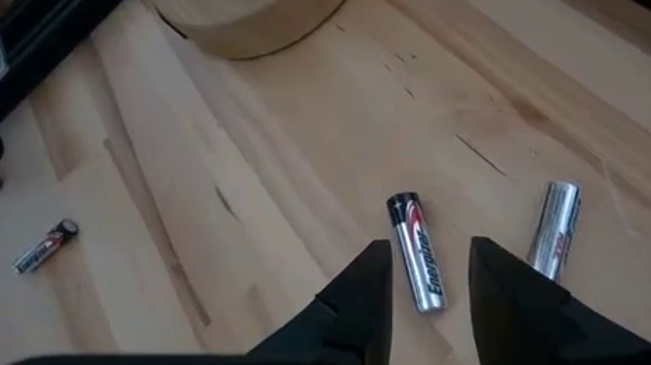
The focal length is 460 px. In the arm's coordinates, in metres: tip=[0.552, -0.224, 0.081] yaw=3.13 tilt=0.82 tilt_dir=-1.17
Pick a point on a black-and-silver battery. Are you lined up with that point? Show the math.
Black-and-silver battery: at (416, 253)
Where the gripper would land, going straight down: (484, 294)
Gap right in the image ≈ -0.023 m
Gap up in the image ≈ 0.016 m
Image right, in the arm's axes = (cos(yaw), sin(yaw)) = (cos(3.13), sin(3.13)) = (-1.000, 0.012)
Image up, in the arm's axes = (-sin(yaw), cos(yaw)) = (-0.012, -1.000)
Move = gap right × image right + gap up × image up = -0.023 × (-1.000, 0.012) + 0.016 × (-0.012, -1.000) = (0.023, -0.016) m
Goal = tip + move = (0.552, -0.224) + (0.023, -0.016) = (0.575, -0.240) m
Length of the move = √(0.023² + (-0.016)²) = 0.028 m
Lined up (within 0.02 m)? 0.028 ≥ 0.02, so no
